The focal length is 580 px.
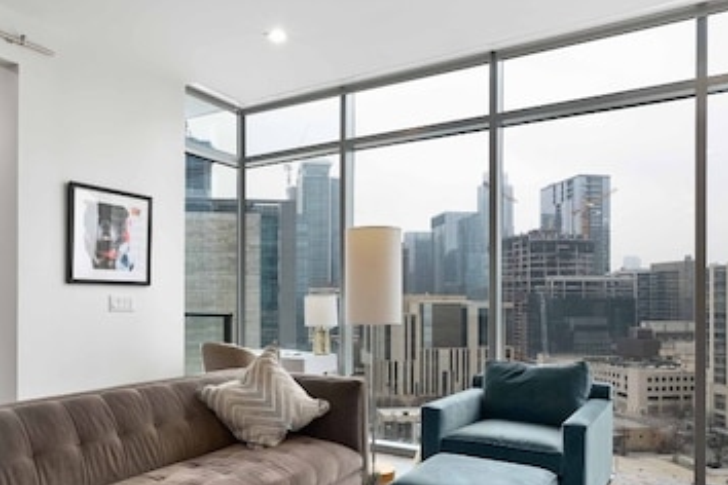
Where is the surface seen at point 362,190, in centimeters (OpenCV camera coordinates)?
(-2, -40, 475)

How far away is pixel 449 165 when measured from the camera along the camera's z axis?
4434 millimetres

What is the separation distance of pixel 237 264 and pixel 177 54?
1.82 meters

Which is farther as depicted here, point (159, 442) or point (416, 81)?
point (416, 81)

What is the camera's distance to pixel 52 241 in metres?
3.52

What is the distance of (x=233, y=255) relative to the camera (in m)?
5.16

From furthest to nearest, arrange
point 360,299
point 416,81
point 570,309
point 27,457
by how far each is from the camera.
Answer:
point 416,81 > point 570,309 > point 360,299 > point 27,457

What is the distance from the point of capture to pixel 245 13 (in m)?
3.58

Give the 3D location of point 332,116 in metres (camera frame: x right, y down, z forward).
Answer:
(-0.28, -1.00, 4.90)

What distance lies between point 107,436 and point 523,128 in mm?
3288

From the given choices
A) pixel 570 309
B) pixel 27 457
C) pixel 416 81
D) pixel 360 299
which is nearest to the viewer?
pixel 27 457

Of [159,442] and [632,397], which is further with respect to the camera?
[632,397]

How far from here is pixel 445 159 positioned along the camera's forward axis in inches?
176

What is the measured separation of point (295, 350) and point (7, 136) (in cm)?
259

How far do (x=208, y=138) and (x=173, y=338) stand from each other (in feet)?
5.81

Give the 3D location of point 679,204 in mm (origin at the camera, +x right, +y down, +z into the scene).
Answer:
(1845, -199, 3612)

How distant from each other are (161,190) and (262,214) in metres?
1.04

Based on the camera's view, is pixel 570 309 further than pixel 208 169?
No

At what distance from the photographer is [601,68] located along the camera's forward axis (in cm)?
394

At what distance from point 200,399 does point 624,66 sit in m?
3.22

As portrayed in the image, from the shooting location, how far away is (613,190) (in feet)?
12.6

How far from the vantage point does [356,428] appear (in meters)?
2.87

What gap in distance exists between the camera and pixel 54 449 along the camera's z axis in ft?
6.61
